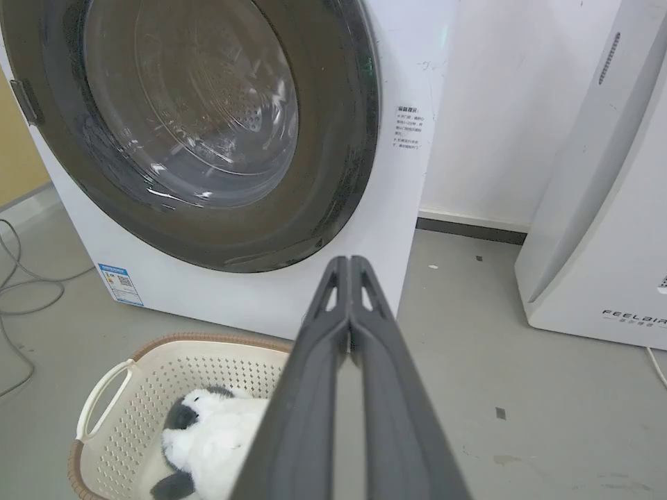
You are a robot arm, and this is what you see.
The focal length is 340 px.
**How far apart are the door at (x=330, y=174) and pixel (x=631, y=196) in real space, point to point? Use a full sentence.**
As the crow flies, the door at (x=330, y=174) to pixel (x=631, y=196) is 47.4 cm.

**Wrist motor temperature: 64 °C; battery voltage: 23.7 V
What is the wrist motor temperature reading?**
64 °C

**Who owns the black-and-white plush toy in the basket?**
The photo can't tell that.

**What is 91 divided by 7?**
91 divided by 7 is 13.

**Using depth, how far is pixel (x=501, y=178) from pixel (x=185, y=397)? Use a full sentence.**
Pixel (x=185, y=397) lies at a distance from pixel (x=501, y=178) of about 86.2 cm.

**Between pixel (x=260, y=115) and the door at (x=330, y=174), what's closest to the camera? Use a full sentence.**
For pixel (x=260, y=115) versus the door at (x=330, y=174), closer to the camera is the door at (x=330, y=174).

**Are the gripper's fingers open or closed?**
They are closed.

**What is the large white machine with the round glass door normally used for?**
It is normally used for washing clothes.

